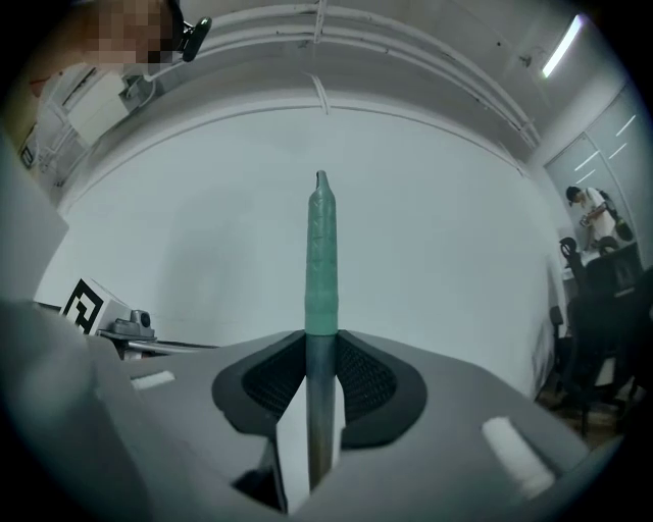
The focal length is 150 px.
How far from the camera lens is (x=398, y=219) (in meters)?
0.465

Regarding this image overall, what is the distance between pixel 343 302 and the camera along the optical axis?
37.8cm

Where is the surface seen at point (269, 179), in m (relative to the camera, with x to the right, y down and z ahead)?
(-0.185, -0.262, 0.460)

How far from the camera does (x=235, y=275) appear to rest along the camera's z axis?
366 mm

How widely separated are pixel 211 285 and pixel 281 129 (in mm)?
677

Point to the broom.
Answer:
(320,255)

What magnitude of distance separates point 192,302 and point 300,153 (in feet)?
1.980

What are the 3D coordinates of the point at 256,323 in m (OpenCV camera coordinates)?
(-0.168, 0.157, 0.340)

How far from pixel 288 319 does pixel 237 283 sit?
6.27 inches

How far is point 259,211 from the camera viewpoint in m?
0.424

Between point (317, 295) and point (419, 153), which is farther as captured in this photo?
point (419, 153)

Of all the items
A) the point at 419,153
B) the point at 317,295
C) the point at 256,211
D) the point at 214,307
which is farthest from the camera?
the point at 419,153

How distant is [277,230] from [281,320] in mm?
237

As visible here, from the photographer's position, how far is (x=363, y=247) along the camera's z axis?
0.425 metres

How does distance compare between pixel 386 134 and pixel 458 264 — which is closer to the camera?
pixel 458 264

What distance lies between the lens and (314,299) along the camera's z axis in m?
0.107

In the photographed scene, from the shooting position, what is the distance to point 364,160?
0.529m

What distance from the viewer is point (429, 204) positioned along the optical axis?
504 millimetres
